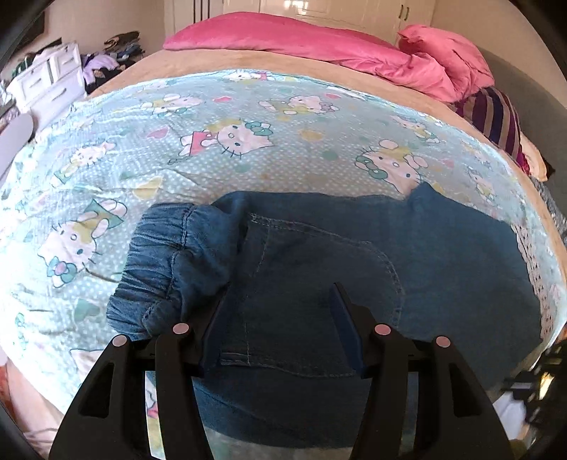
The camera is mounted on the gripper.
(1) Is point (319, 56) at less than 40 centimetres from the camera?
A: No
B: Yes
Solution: A
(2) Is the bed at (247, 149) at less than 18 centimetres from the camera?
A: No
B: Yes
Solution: A
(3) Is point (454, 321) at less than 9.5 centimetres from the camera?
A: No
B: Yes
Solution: A
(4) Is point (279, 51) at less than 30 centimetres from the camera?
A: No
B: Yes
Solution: A
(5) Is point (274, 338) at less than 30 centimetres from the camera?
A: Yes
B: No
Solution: A
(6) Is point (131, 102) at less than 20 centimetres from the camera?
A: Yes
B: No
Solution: B
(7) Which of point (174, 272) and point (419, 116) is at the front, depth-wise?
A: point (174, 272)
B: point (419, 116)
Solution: A
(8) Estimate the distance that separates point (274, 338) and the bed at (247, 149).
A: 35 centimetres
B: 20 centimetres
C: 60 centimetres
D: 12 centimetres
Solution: B
